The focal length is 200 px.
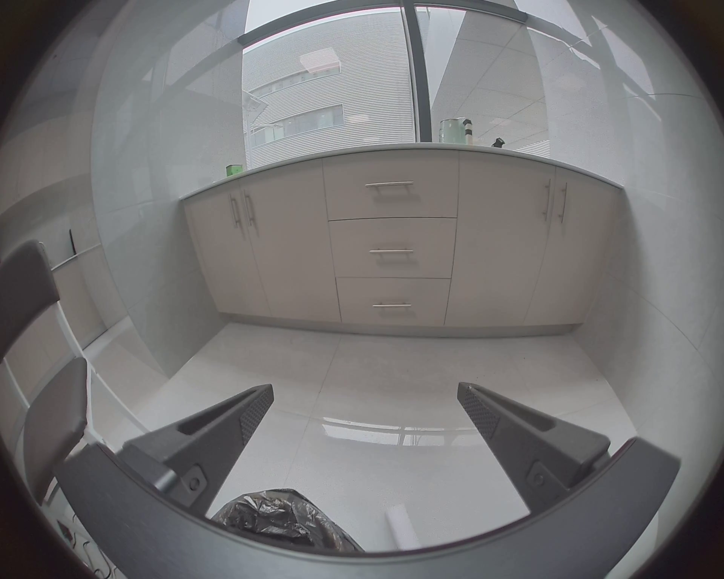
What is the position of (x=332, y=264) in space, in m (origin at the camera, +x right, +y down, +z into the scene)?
(-0.115, -0.098, 0.750)

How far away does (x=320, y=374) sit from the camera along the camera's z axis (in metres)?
0.745

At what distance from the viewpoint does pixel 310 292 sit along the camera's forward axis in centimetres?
83.0

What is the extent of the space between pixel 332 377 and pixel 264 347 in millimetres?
415

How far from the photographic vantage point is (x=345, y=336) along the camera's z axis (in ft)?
3.125

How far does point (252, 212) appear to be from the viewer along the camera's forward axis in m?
0.699

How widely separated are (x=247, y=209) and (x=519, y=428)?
36.04 inches

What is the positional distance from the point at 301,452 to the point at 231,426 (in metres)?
0.614

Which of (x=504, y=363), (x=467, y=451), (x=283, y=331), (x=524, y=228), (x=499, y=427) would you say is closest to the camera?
(x=499, y=427)

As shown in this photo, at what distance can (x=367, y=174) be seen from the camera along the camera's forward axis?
57.8 centimetres

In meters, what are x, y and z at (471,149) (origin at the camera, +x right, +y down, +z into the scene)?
(0.340, -0.436, 0.478)

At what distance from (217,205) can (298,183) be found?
1.406 feet

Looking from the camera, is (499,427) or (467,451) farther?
(467,451)

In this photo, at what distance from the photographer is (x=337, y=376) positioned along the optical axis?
73.4cm

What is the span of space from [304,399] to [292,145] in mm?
1484

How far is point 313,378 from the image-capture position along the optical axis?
0.732 meters

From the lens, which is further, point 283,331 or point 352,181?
point 283,331

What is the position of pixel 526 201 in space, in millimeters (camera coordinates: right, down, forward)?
(558, -300, 507)

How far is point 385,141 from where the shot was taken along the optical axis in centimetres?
100.0

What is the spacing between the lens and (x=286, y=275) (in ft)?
2.663

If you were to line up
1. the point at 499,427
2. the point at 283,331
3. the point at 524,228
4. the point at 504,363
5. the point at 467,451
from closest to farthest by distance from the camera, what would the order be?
the point at 499,427 < the point at 467,451 < the point at 524,228 < the point at 504,363 < the point at 283,331

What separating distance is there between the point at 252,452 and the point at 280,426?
128 mm

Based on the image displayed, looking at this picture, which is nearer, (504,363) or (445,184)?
(445,184)
